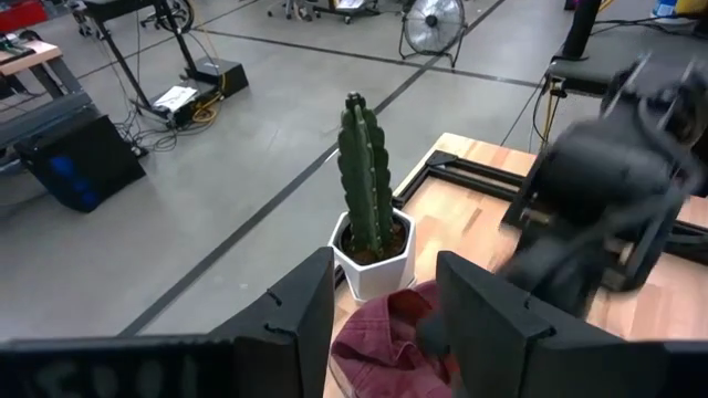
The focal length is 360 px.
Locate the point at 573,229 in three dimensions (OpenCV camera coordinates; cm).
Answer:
(14.1, 1.8, 23.2)

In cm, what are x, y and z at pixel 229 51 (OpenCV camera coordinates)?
(-156.9, -185.6, 437.4)

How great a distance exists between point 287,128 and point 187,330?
179.9cm

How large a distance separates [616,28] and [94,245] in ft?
9.178

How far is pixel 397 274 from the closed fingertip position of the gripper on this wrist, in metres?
0.471

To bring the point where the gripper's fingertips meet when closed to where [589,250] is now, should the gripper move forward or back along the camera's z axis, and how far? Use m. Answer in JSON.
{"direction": "forward", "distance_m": 0.109}

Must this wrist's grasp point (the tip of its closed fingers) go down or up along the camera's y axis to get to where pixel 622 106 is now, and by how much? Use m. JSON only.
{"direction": "up", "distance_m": 0.097}

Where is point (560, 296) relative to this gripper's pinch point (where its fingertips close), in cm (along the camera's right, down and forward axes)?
(10.4, 3.4, 9.1)

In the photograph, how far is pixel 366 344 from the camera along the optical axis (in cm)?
46.0

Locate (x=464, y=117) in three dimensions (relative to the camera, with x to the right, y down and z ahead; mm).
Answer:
(833, -662, 2794)

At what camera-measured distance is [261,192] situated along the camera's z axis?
238.6 centimetres

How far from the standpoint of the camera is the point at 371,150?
0.454 metres

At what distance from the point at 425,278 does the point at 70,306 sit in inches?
80.49

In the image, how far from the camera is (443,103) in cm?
300.5

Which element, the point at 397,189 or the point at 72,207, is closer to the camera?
the point at 397,189

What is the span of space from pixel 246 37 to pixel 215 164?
283.1 cm

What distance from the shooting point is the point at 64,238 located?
88.93 inches

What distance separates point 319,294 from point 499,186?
0.828 m

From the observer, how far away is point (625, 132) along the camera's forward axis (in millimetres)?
260

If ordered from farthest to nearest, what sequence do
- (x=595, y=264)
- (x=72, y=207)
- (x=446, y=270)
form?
(x=72, y=207) > (x=595, y=264) > (x=446, y=270)

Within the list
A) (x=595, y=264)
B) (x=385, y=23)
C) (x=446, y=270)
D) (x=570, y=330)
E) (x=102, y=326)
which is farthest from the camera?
(x=385, y=23)

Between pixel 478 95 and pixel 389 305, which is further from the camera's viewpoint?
pixel 478 95

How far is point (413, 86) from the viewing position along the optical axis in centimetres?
329.4

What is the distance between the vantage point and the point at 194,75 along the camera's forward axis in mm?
3572

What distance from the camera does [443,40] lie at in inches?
138.33

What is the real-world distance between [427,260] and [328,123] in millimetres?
2431
